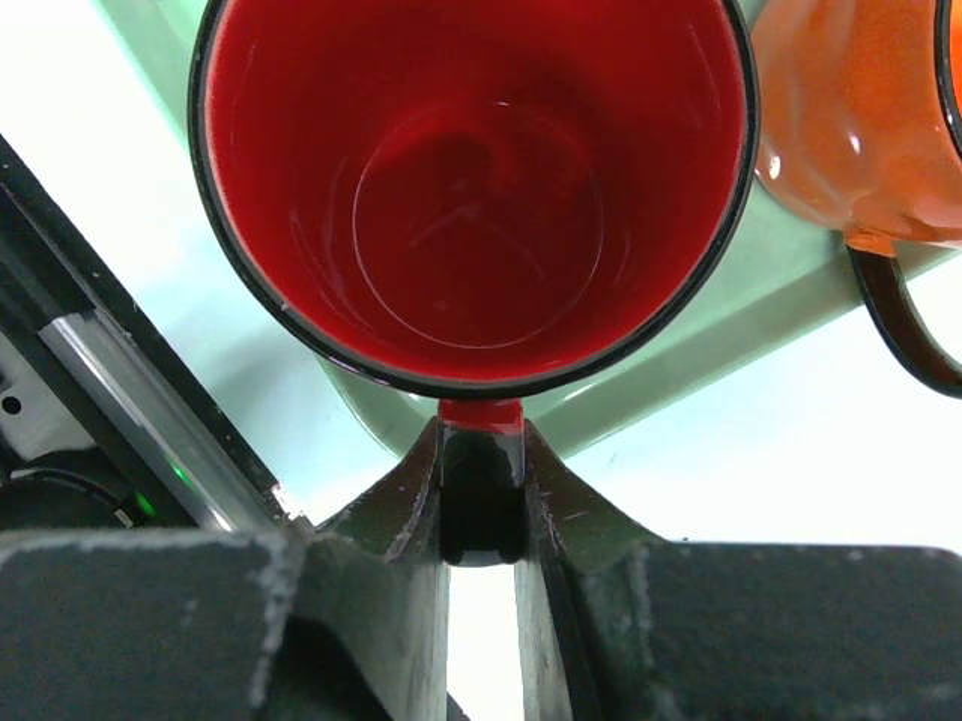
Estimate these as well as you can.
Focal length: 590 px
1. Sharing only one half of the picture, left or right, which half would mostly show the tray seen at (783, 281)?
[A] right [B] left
A
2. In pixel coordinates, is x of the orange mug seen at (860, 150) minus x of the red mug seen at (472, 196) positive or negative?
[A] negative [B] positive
B
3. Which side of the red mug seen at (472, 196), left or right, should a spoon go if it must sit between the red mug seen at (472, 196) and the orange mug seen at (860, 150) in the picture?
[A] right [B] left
A
